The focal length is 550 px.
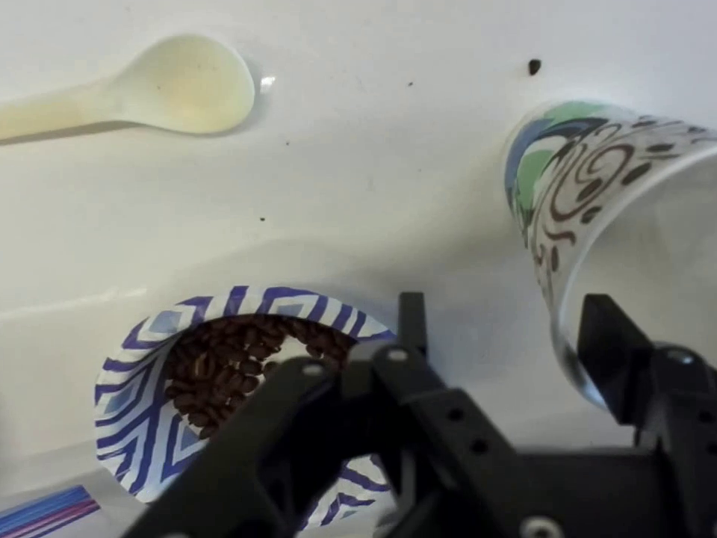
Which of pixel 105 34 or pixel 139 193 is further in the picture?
pixel 139 193

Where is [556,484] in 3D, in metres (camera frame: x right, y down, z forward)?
(0.031, 0.034, 0.085)

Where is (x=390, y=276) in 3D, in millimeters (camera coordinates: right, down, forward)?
(16, 3, 262)

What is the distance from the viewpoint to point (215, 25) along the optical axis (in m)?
0.209

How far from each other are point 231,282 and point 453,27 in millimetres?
147

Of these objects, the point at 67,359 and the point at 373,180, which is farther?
the point at 67,359

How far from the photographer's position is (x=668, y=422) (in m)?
0.090

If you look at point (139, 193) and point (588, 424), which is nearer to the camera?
point (139, 193)

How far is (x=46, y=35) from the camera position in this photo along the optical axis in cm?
20.9

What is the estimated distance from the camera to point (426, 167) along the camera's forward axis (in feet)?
0.779

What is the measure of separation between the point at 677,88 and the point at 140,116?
221 mm

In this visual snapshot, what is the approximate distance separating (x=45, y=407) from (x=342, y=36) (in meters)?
0.234

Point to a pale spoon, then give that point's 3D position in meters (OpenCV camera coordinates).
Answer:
(180, 85), at (-0.068, -0.070, 0.216)

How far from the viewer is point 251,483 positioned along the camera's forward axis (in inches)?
3.41

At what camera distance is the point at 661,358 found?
11.9 cm

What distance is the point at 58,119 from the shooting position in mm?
224

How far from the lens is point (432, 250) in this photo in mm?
257

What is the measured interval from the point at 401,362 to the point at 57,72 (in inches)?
7.12
